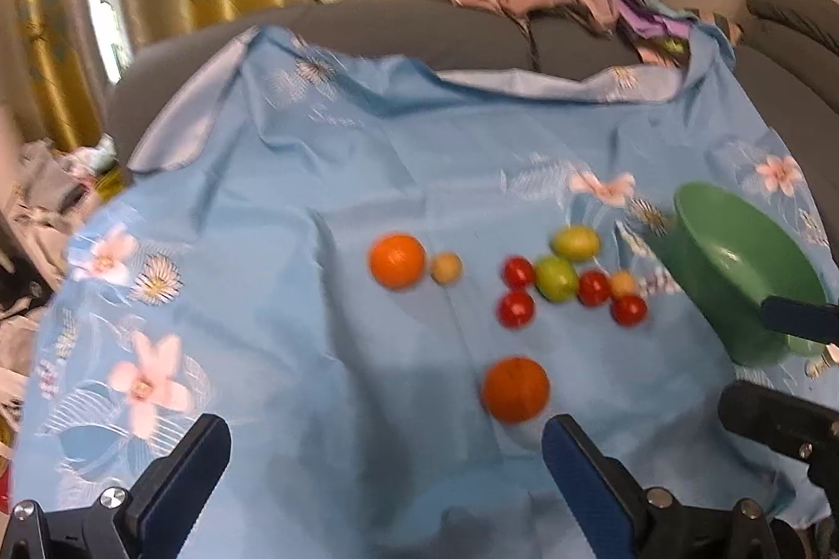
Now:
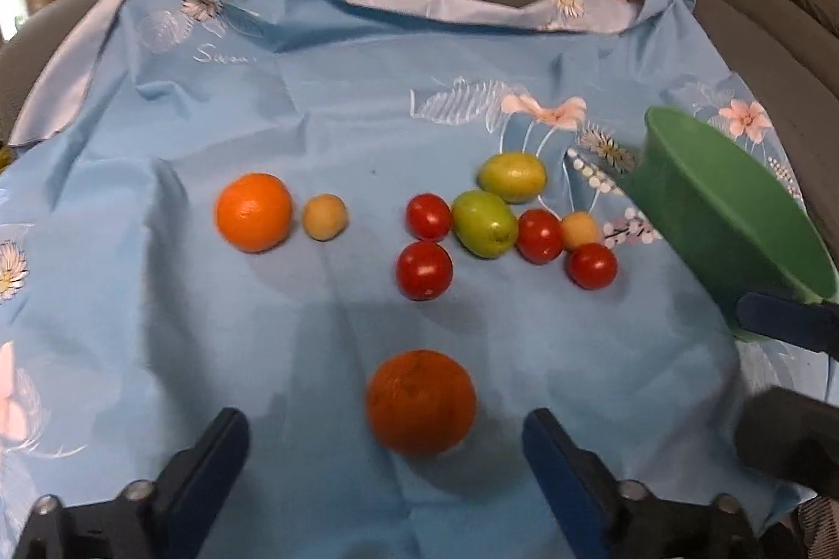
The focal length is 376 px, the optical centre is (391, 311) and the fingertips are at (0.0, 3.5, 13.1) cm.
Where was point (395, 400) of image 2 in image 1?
[503, 383]
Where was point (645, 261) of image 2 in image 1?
[668, 306]
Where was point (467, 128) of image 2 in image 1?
[543, 203]
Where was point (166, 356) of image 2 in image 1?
[344, 356]
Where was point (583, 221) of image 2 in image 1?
[625, 277]
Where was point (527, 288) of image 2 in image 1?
[584, 323]
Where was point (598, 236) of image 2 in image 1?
[635, 288]
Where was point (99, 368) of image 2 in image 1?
[273, 363]
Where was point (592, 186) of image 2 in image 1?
[633, 251]
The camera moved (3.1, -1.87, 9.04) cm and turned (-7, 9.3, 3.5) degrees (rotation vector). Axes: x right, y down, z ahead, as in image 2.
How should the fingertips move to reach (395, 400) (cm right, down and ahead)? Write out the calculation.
In image 1: (503, 383)
Lens distortion: small
Without the rotation = (503, 383) rotated by (7, -9.3, -3.5) degrees = (441, 330)
Disparity in y = 330 − 400 = -70 px
Pixels from centre = 330 − 311 = 19 px
Depth = (focal length × move down − pixels from centre × move ahead) / disparity = (376 × (-1.87) − 19 × 9.04) / (-70) = (-703.12 − 171.76) / (-70) = -874.88 / (-70) = 12.5 cm
Right of the camera = (x − centre x) × depth / focal length = (395 − 391) × 12.5 / 376 = 0.1 cm
Down from the camera = (y − centre y) × depth / focal length = (400 − 311) × 12.5 / 376 = 3.0 cm
From the fingertips = (right, down, depth) − fingertips = (0.1, 3.0, 12.5) − (0.0, 3.5, 13.1) = (0.1, -0.5, -0.6) cm
Between the fingers? yes
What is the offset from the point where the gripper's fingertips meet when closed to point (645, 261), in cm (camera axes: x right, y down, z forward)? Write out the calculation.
In image 1: (668, 306)
Lens distortion: too large to triangulate
Depth ≈ 18.2 cm
Right of the camera ≈ 14.9 cm
Down from the camera ≈ -2.9 cm
From the fingertips = (right, down, depth) − fingertips = (14.9, -2.9, 18.2) − (0.0, 3.5, 13.1) = (14.9, -6.4, 5.1) cm
Between the fingers? no
